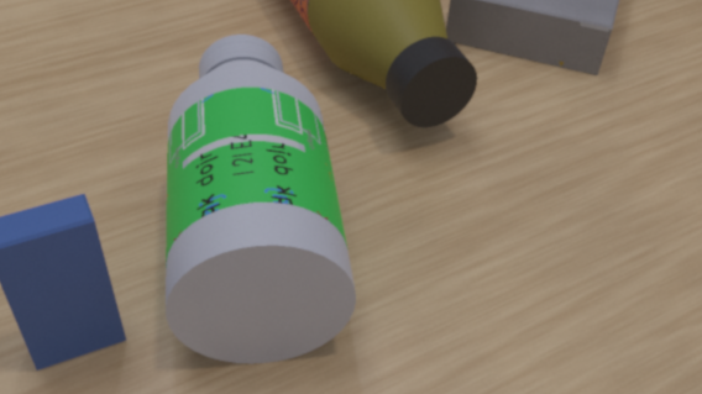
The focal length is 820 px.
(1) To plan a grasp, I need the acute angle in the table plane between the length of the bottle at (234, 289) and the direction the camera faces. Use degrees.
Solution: 11
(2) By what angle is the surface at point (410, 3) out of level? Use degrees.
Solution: 21
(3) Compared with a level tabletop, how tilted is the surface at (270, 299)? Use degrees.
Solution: 90
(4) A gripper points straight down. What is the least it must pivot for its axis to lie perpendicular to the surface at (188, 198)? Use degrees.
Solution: 44
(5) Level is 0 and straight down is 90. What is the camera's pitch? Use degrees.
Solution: 44
